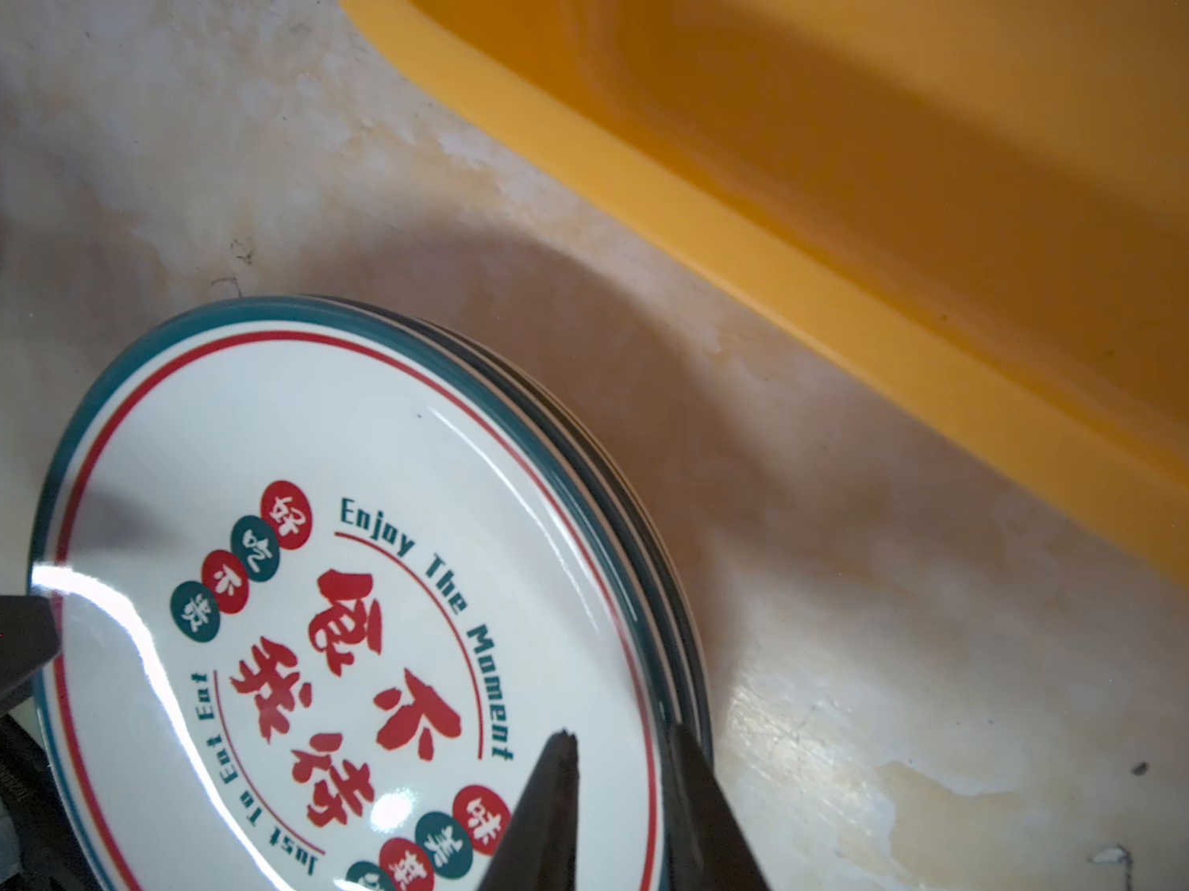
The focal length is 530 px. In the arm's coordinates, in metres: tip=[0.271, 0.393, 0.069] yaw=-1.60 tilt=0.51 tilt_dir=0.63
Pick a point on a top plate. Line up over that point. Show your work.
Top plate: pixel (324, 557)
Spot straight below the gripper: (639, 710)
Offset right in the picture ~ -0.093 m
Offset up in the picture ~ 0.020 m
Picture right, in the arm's axes = (cos(yaw), sin(yaw)) = (cos(-1.60), sin(-1.60)) = (-0.029, -1.000)
Picture up, in the arm's axes = (-sin(yaw), cos(yaw)) = (1.000, -0.029)
Move = offset right * picture right + offset up * picture up = -0.093 * (-0.029, -1.000) + 0.020 * (1.000, -0.029) = (0.023, 0.092) m
New position = tip + move = (0.271, 0.393) + (0.023, 0.092) = (0.294, 0.485) m
Length of the move = sqrt(0.023**2 + 0.092**2) = 0.095 m
Lined up already (within 0.02 m)? 0.095 >= 0.02, so no
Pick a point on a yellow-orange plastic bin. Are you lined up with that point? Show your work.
Yellow-orange plastic bin: pixel (1060, 209)
Spot straight below the gripper: (639, 710)
Offset right in the picture ~ 0.079 m
Offset up in the picture ~ 0.096 m
Picture right, in the arm's axes = (cos(yaw), sin(yaw)) = (cos(-1.60), sin(-1.60)) = (-0.029, -1.000)
Picture up, in the arm's axes = (-sin(yaw), cos(yaw)) = (1.000, -0.029)
Move = offset right * picture right + offset up * picture up = 0.079 * (-0.029, -1.000) + 0.096 * (1.000, -0.029) = (0.094, -0.082) m
New position = tip + move = (0.271, 0.393) + (0.094, -0.082) = (0.365, 0.311) m
Length of the move = sqrt(0.094**2 + (-0.082)**2) = 0.125 m
Lined up (within 0.02 m)? 0.125 >= 0.02, so no
